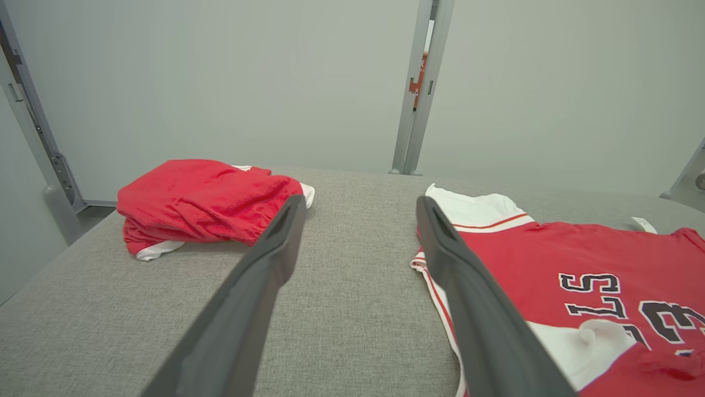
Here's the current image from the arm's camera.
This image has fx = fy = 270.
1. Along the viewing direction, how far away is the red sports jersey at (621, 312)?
~24.6 cm
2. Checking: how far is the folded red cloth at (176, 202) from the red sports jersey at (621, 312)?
~45.6 cm
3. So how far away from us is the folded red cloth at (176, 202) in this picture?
~27.4 cm
